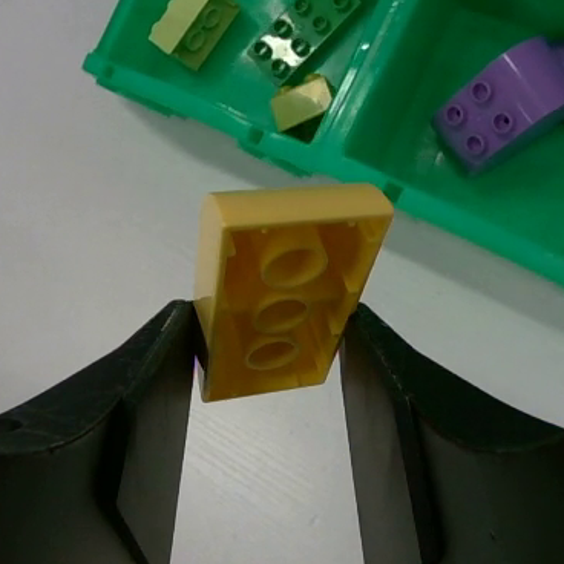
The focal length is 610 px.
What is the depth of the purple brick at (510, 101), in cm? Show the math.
Actual span ~ 5.7 cm
Opposite edges: (445, 147), (559, 67)
Span in pixels = sqrt((559 - 445)**2 + (147 - 67)**2) = 139 px
Depth = focal length * actual span / span in pixels = 610 * 5.7 / 139 = 25.0 cm
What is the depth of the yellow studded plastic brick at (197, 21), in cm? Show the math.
Actual span ~ 3.7 cm
Opposite edges: (169, 2), (221, 37)
Span in pixels = sqrt((221 - 169)**2 + (37 - 2)**2) = 63 px
Depth = focal length * actual span / span in pixels = 610 * 3.7 / 63 = 35.8 cm
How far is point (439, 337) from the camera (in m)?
0.305
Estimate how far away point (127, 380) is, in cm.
9.3
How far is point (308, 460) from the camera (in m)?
0.323
